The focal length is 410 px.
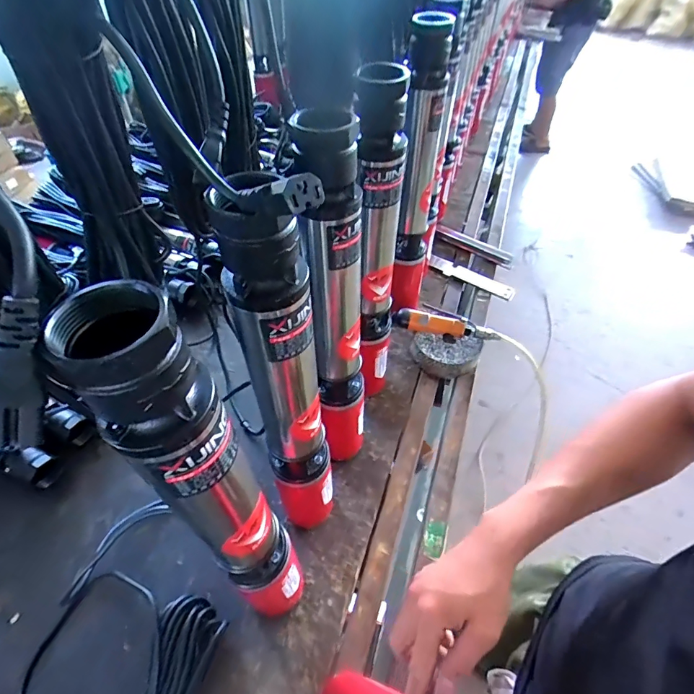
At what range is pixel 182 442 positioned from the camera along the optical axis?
0.728 feet

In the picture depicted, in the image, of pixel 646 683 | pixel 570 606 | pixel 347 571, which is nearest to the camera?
pixel 646 683

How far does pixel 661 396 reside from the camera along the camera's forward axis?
0.38 metres

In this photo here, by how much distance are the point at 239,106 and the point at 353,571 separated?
627mm

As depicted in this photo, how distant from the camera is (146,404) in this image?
0.640ft

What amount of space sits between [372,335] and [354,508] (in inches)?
11.00

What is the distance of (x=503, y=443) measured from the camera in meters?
1.97

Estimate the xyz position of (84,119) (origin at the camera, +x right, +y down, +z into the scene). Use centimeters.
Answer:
(-19.3, -16.7, 30.4)

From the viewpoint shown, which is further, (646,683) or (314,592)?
(314,592)

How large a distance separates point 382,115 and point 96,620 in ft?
2.42

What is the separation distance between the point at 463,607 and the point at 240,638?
0.35 metres

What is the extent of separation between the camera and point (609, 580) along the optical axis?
1.423 ft

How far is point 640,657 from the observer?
307 mm

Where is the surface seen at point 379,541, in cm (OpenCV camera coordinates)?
(4.8, 29.4, 62.5)

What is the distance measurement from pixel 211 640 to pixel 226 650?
3.3 cm

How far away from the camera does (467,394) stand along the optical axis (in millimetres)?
803

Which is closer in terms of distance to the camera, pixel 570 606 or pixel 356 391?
pixel 570 606

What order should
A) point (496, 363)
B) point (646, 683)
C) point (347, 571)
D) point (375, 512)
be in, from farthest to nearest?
1. point (496, 363)
2. point (375, 512)
3. point (347, 571)
4. point (646, 683)

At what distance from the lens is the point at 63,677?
0.53 meters

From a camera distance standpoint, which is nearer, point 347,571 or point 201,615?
point 201,615

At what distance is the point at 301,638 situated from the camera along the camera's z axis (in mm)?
545

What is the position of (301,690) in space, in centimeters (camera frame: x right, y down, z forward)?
(-5.6, 42.0, 50.7)

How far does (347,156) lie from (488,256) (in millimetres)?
853
